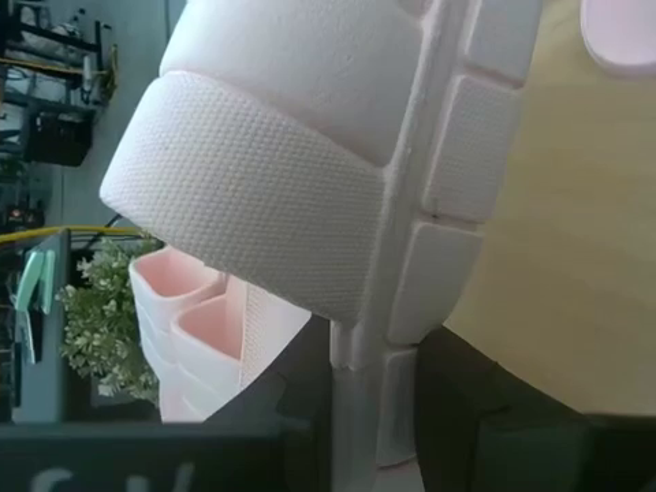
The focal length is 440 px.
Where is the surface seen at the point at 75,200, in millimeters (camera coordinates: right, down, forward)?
(-2648, -481, 4649)

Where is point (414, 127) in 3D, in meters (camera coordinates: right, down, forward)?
(0.016, -0.021, 0.081)

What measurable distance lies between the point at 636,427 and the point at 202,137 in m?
0.067

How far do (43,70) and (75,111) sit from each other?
431 mm

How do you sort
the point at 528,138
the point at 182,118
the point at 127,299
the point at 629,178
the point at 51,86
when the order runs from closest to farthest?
the point at 182,118 → the point at 629,178 → the point at 528,138 → the point at 127,299 → the point at 51,86

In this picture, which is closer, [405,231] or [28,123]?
[405,231]

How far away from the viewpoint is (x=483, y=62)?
84 millimetres

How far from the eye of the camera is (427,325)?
9.0cm

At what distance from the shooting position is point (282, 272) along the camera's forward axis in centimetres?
7.6

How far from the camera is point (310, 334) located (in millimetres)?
89

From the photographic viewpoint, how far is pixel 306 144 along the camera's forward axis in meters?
0.075

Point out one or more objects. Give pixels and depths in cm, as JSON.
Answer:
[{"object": "shelf", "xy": [634, 246], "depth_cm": 14.2}]

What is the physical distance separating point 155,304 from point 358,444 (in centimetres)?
22.1

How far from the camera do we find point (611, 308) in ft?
0.478

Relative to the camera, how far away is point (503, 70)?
87 mm

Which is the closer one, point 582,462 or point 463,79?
point 582,462

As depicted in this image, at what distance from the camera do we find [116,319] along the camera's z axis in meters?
0.409

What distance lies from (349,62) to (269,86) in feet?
0.046
